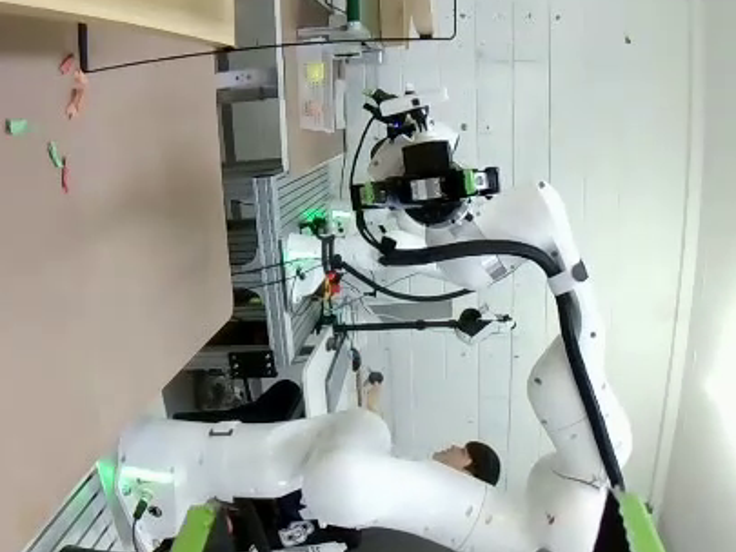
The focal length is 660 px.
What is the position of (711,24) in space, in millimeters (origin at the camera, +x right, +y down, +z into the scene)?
(1745, -1335, 2918)

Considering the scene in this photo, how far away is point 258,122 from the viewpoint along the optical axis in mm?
3255

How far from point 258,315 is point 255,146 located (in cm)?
116.3

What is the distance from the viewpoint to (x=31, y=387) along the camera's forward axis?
502 millimetres

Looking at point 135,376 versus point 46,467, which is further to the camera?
point 135,376

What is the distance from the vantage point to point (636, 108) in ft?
10.826

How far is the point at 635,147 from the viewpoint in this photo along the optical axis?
3357 mm

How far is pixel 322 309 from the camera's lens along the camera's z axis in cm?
258.6

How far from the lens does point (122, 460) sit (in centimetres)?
88.2

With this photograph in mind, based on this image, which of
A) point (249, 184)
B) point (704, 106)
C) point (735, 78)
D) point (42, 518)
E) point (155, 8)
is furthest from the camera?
point (704, 106)

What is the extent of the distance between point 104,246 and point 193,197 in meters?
0.263

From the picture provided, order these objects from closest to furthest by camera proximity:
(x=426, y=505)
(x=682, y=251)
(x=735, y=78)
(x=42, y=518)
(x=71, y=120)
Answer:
1. (x=42, y=518)
2. (x=71, y=120)
3. (x=426, y=505)
4. (x=735, y=78)
5. (x=682, y=251)

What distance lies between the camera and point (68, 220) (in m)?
0.571

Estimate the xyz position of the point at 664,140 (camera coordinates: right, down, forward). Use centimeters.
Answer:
(160.9, -76.7, 331.9)

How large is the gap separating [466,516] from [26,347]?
0.624 meters

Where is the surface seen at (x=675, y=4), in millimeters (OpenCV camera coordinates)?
(1633, -1502, 3098)

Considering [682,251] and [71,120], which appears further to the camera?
[682,251]

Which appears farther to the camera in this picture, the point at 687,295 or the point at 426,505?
the point at 687,295

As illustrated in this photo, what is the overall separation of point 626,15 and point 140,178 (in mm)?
3204

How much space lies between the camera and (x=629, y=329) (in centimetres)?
362.9

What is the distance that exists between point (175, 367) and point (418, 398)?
3.071 meters

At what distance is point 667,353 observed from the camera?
3621mm

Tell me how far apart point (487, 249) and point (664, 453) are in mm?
3649
